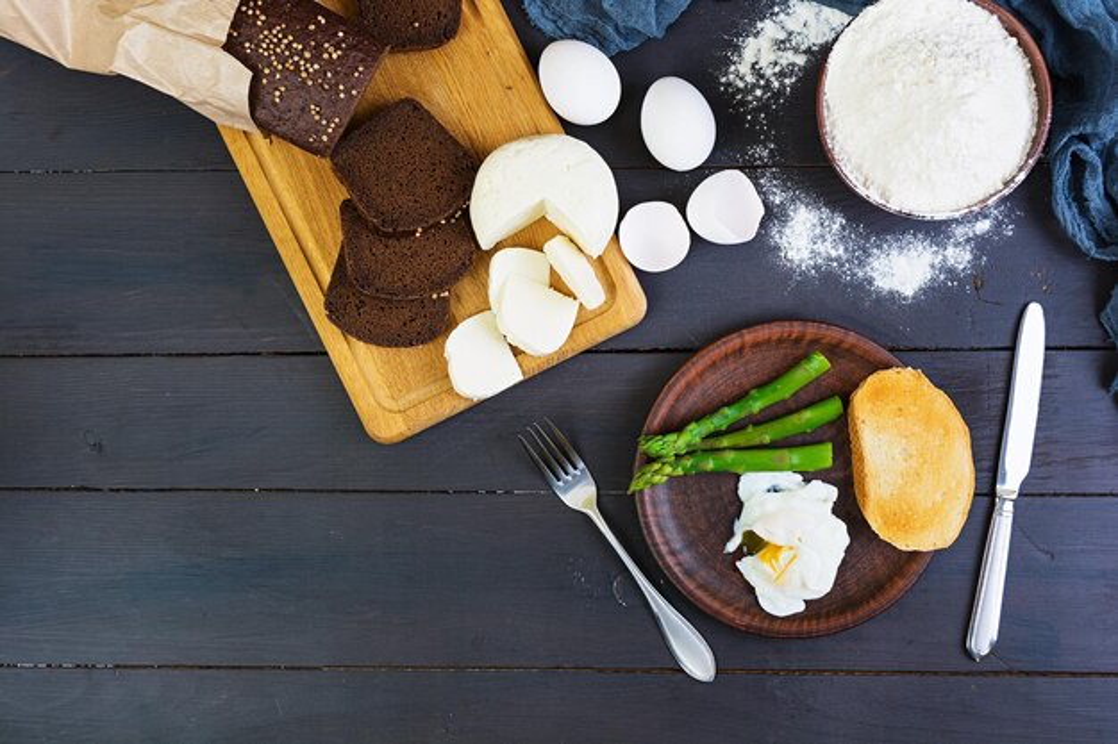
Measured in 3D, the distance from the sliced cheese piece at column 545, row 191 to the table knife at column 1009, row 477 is 33.8 centimeters.
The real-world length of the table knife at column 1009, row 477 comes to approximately 22.3 centimeters.
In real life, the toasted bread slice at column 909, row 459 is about 11.2 centimeters long.
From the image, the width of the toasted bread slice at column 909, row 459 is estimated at 7.2 centimeters.
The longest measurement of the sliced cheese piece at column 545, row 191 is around 8.5 centimeters.
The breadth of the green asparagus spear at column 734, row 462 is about 1.3 centimeters.
